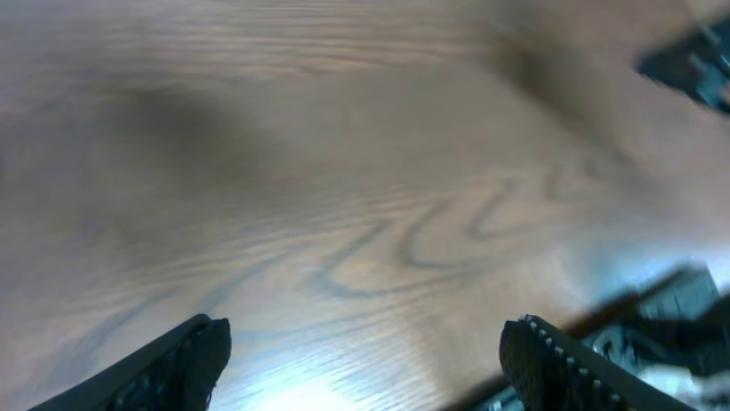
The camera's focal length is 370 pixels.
The depth at the surface at 94,120 is 327 mm.
Relative to the camera, the surface at 373,120 sits at a depth of 427 mm.
The distance between the lens and the surface at 626,249 is 518 mm.
The surface at 373,120 and the surface at 5,215 are 340 mm apart.
Taking depth into account, the surface at 396,312 and the surface at 94,120 are 334 mm apart.
Between the surface at 315,18 and the surface at 5,215, the one more in the foreground is the surface at 5,215.
